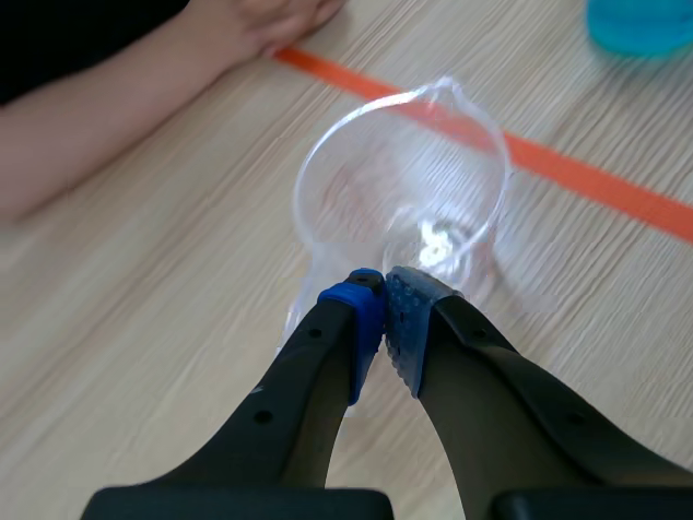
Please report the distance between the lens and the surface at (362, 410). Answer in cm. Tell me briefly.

In camera coordinates, the surface at (362, 410) has a depth of 22.9 cm.

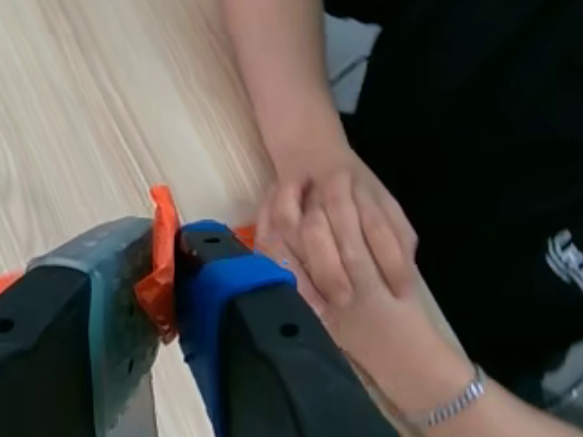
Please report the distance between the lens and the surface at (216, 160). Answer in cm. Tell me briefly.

In camera coordinates, the surface at (216, 160) has a depth of 55.3 cm.

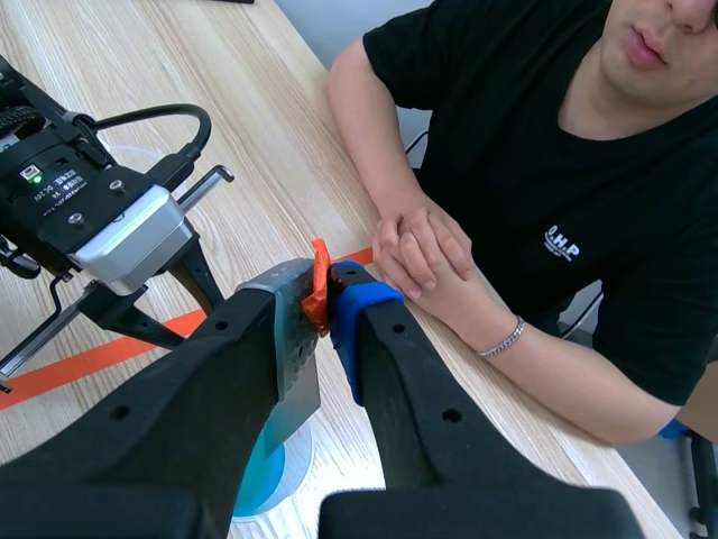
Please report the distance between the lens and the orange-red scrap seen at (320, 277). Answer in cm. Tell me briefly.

In camera coordinates, the orange-red scrap seen at (320, 277) has a depth of 12.4 cm.

